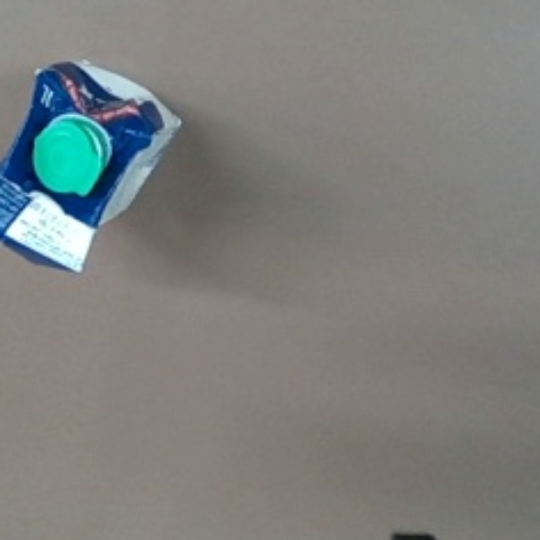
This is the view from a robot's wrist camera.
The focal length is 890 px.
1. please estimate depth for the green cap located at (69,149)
39.5 cm
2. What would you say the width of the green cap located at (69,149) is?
3.4 cm
